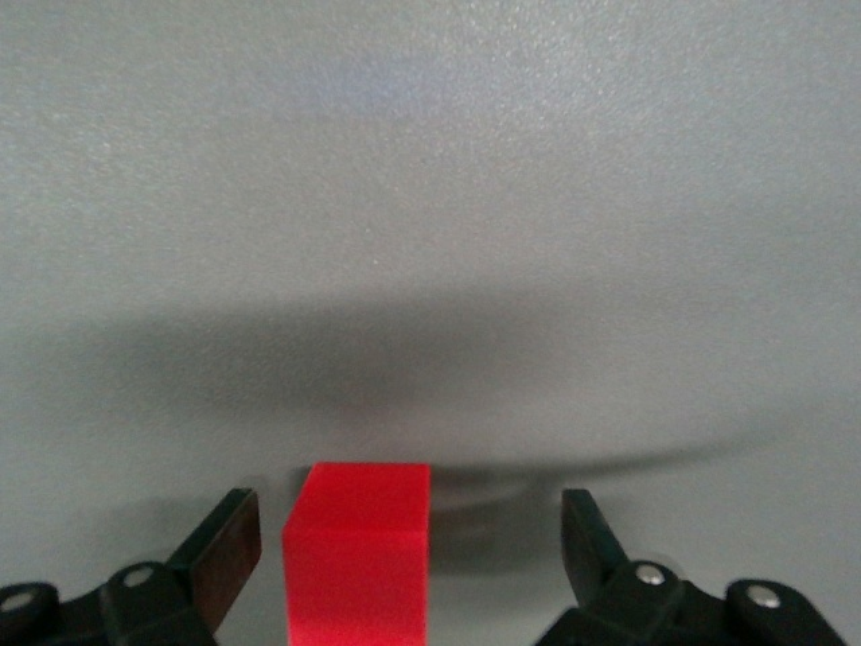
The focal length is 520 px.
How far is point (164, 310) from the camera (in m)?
0.142
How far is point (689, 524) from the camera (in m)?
0.155
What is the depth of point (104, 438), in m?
0.149
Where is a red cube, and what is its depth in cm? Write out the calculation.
Position in the image: (359, 552)
Endpoints: (282, 553), (428, 555)
Apparent span = √((428 − 282)² + (555 − 553)²) = 146 px
True span ≈ 3.3 cm
Distance from the camera = focal length × true span ÷ apparent span = 520 × 3.3 ÷ 146 = 11.8 cm
